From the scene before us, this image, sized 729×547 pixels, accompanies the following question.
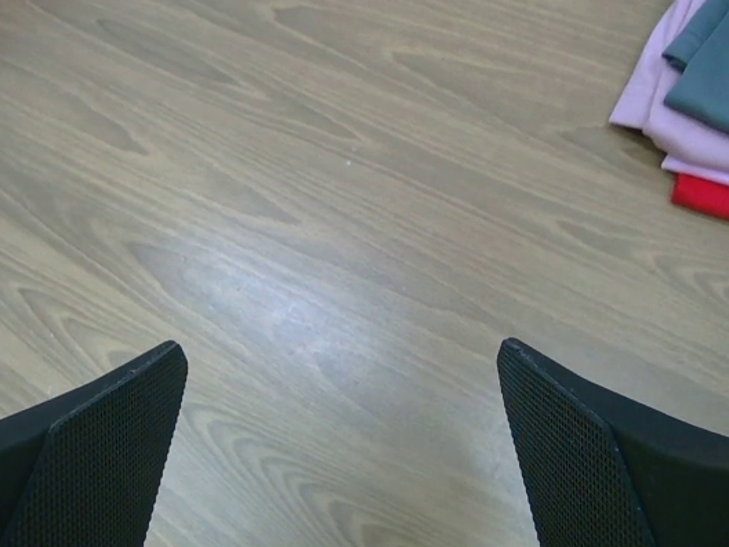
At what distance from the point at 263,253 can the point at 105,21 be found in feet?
0.88

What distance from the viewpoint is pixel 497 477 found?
0.29m

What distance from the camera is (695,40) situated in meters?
0.31

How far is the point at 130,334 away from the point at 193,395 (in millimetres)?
63

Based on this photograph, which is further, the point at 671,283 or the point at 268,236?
the point at 268,236

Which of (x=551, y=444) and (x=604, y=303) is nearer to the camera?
(x=551, y=444)

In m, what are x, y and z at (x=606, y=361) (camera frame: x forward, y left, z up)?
(0.299, -0.134, -0.049)

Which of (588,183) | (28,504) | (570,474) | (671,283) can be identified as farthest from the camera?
(588,183)

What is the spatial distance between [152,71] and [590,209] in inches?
13.40

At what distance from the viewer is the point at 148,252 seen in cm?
36.8

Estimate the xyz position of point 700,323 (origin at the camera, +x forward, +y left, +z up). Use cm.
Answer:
(29.8, -18.6, -2.8)

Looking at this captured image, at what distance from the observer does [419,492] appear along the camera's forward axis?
291 mm

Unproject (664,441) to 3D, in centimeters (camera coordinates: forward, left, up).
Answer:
(7.8, -4.4, -2.4)

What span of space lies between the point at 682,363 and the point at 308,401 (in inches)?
8.21

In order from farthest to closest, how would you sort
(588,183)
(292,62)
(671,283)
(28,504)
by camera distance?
(292,62), (588,183), (671,283), (28,504)

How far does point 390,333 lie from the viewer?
0.32 m

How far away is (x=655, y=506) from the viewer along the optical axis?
70mm

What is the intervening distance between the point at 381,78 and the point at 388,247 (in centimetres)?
13.2

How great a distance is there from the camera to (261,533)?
0.30 m

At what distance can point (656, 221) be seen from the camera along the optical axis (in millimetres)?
321

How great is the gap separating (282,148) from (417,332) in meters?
0.16

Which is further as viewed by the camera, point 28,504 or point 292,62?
point 292,62

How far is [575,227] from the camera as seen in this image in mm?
328
